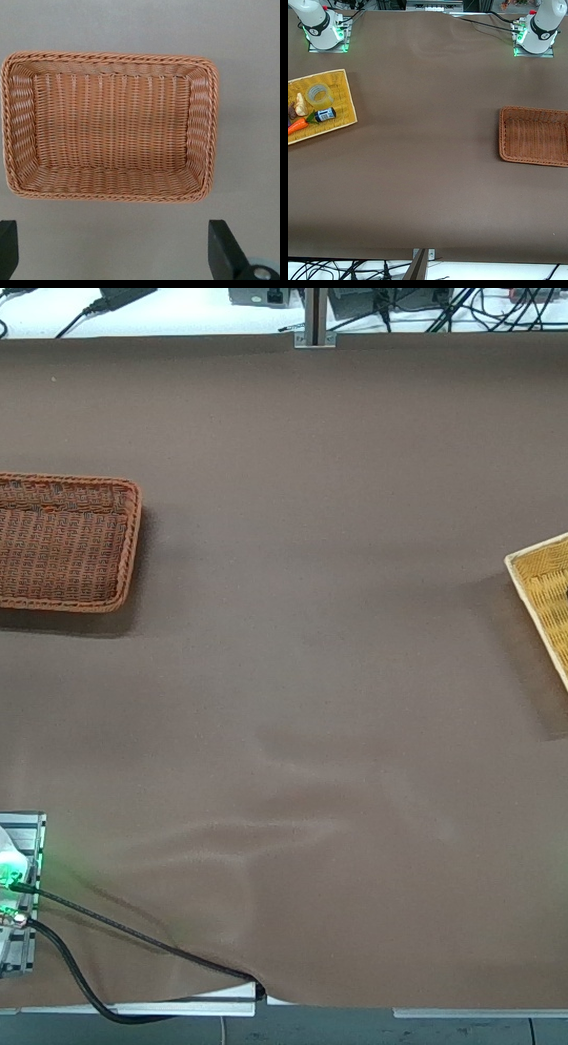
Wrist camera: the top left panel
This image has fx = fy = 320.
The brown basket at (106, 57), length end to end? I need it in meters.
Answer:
0.341
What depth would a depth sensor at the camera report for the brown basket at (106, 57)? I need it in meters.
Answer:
0.502
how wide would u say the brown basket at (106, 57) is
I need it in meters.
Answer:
0.237
